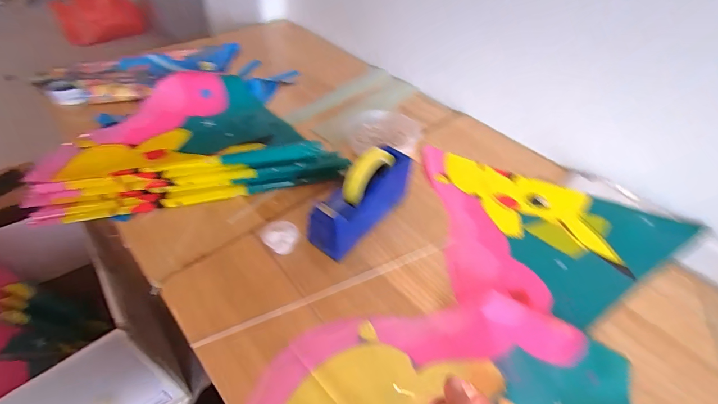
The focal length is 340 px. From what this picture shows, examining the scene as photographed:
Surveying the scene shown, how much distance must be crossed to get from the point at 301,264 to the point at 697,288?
646 mm

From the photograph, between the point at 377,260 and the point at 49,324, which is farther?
the point at 49,324

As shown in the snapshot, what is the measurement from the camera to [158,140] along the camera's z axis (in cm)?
71.9

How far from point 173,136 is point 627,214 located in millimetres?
931

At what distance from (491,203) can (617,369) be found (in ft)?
1.043

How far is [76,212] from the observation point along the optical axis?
57.6 cm

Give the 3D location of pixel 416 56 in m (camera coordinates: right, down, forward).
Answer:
(0.302, -0.763, 1.775)

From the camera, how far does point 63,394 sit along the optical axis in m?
0.542

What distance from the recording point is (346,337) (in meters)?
0.452

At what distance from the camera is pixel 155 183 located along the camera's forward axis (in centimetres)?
60.9

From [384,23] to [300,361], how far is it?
1.562 m

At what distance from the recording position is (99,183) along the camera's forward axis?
596 mm

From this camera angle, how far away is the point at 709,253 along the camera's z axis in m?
0.585

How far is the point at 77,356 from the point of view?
0.517 meters

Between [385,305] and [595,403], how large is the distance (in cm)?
28.1

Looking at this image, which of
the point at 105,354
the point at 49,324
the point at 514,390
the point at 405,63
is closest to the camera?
the point at 514,390

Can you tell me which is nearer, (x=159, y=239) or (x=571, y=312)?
(x=571, y=312)

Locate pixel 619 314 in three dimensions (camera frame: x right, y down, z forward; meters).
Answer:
(0.400, 0.173, 0.519)

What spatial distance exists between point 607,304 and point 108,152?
93.3 centimetres

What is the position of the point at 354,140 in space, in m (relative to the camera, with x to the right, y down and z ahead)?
(-0.010, -0.142, 0.785)

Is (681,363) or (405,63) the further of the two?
(405,63)

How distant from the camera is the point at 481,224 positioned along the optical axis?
0.620 m

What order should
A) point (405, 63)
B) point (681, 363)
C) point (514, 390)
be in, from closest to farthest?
point (514, 390)
point (681, 363)
point (405, 63)
